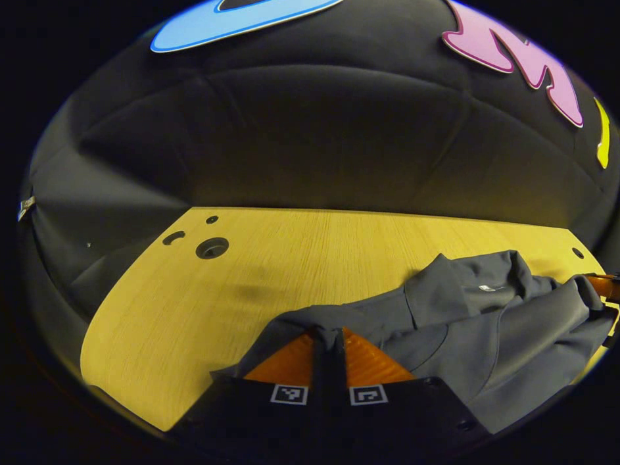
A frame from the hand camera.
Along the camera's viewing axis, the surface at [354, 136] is 0.239 m out.
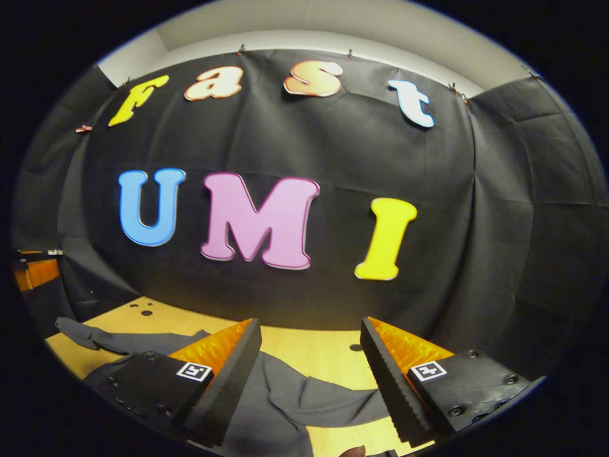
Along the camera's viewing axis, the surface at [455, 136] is 0.595 m out.
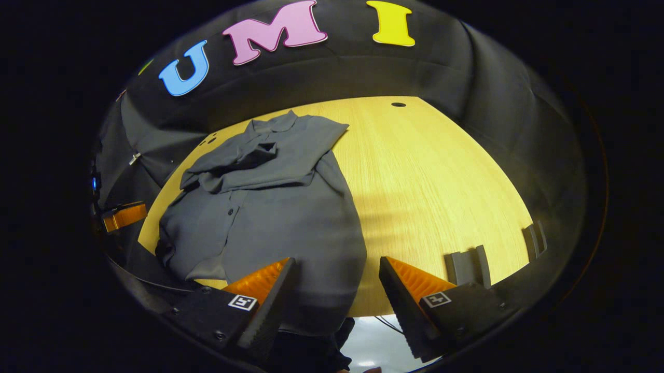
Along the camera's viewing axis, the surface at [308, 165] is 0.284 m out.
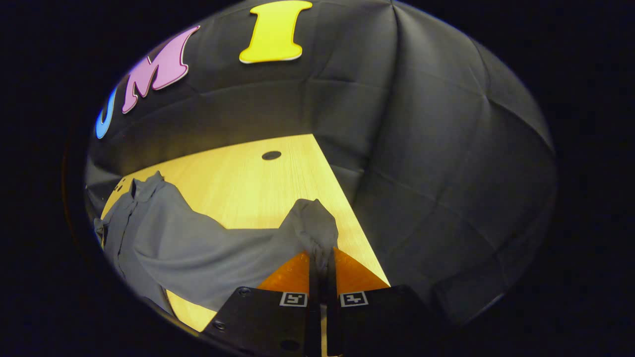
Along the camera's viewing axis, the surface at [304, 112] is 0.446 m out.
